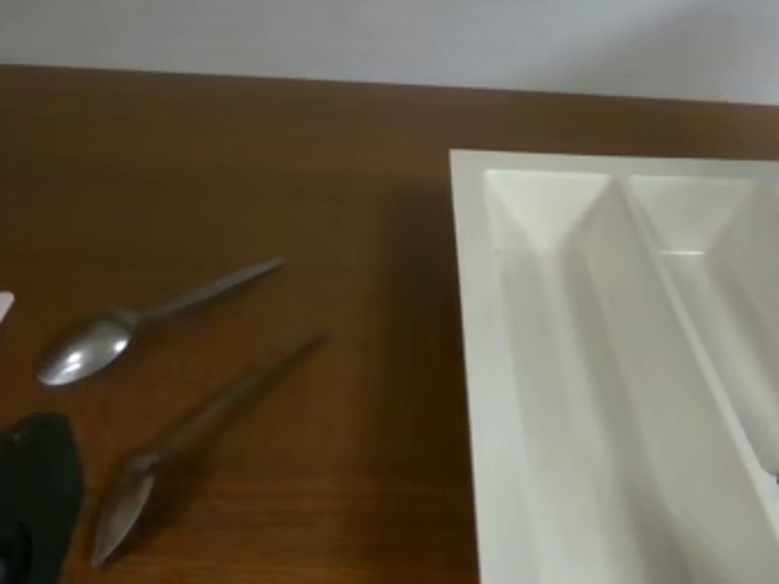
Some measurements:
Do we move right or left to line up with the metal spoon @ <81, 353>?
left
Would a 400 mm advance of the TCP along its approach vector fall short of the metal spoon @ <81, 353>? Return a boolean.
false
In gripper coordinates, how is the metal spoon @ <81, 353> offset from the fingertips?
155 mm to the left, 136 mm down, 186 mm forward
